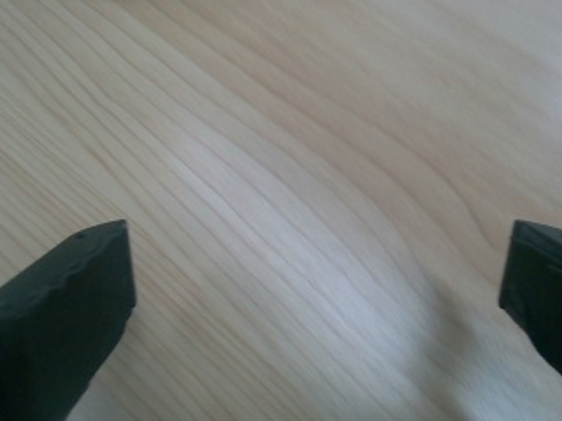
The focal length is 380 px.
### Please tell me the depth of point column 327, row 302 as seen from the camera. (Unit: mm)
Along the camera's viewing axis, point column 327, row 302 is 111mm out.

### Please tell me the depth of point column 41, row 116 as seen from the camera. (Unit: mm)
Along the camera's viewing axis, point column 41, row 116 is 142mm out.

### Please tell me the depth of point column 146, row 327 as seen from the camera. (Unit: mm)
Along the camera's viewing axis, point column 146, row 327 is 108mm out.

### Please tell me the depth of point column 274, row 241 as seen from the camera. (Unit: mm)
Along the camera's viewing axis, point column 274, row 241 is 120mm out.

